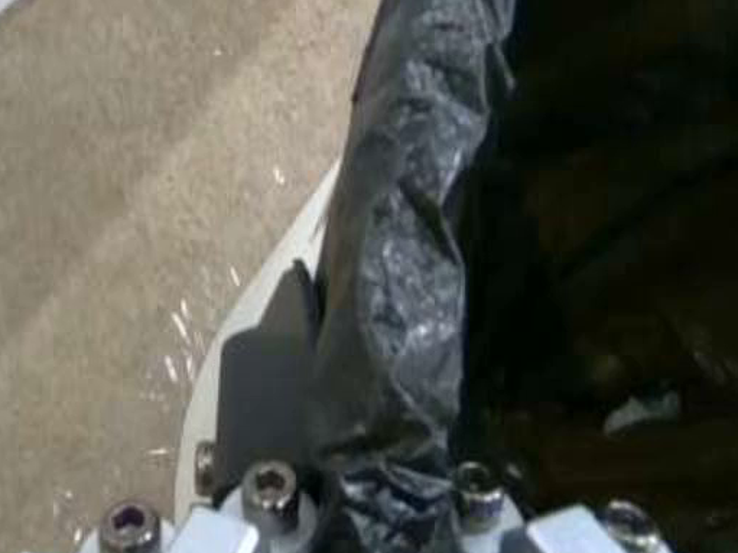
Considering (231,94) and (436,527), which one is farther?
(231,94)

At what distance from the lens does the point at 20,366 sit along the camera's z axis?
0.398m

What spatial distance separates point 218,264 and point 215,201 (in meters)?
0.039

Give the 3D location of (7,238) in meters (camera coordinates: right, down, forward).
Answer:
(-0.231, -0.019, 0.423)

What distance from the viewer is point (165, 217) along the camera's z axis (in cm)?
48.1

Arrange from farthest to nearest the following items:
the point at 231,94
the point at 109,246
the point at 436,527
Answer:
the point at 231,94 > the point at 109,246 > the point at 436,527

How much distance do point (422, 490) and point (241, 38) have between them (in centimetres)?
53.0

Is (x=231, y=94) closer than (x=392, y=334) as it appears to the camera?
No

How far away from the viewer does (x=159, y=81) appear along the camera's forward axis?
522mm

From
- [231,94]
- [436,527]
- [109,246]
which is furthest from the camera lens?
[231,94]

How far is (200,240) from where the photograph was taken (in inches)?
19.20

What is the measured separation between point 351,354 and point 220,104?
477 millimetres

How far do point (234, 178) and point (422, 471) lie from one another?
0.455 meters

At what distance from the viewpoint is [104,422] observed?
1.343ft

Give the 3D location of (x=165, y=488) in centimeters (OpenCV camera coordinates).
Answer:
(-12.4, 9.7, 41.3)

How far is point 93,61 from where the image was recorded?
501mm

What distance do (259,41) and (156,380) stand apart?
250mm

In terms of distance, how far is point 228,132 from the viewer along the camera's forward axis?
0.535 meters

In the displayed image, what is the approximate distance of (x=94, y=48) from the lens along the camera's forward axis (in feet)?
1.661

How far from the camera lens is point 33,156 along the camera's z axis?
0.452 meters

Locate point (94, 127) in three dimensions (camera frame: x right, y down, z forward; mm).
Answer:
(-195, -80, 482)

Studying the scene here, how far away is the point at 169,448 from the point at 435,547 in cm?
36.9
